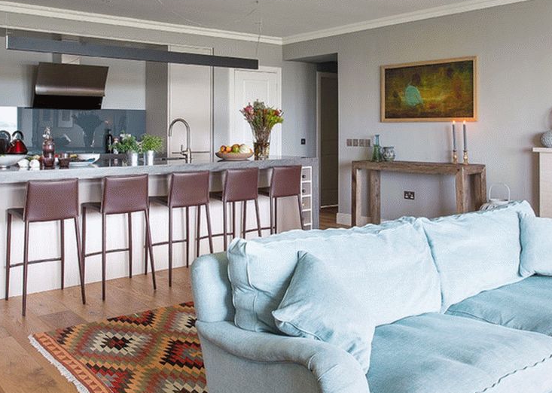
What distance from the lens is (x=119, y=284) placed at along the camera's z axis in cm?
506

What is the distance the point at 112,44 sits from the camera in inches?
289

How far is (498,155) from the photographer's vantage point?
250 inches

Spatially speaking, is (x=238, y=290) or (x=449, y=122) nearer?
(x=238, y=290)

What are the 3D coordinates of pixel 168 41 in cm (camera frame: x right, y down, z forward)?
(-134, -193, 774)

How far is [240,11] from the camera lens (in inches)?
269

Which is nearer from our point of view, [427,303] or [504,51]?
[427,303]

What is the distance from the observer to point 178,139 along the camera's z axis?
808 centimetres

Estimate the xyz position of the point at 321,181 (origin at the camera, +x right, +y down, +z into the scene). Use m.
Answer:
(0.71, -0.23, 9.66)

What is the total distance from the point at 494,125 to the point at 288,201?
2.29 meters

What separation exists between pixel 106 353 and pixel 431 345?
196 centimetres

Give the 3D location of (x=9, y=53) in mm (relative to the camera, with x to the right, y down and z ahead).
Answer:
(-3048, -1633, 7138)

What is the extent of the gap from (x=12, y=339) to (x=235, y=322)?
2050mm

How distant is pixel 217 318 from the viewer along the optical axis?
7.80ft

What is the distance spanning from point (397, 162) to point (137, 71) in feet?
12.0

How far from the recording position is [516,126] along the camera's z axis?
6.17 m

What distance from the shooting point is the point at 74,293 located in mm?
4774

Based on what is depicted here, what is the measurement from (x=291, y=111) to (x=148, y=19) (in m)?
2.56

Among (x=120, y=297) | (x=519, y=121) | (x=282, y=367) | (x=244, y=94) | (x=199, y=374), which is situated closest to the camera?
(x=282, y=367)

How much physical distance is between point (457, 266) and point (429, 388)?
3.62 feet

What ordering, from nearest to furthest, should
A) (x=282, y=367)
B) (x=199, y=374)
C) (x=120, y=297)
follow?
1. (x=282, y=367)
2. (x=199, y=374)
3. (x=120, y=297)

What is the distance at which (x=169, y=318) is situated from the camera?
13.5 ft

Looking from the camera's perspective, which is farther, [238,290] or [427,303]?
[427,303]
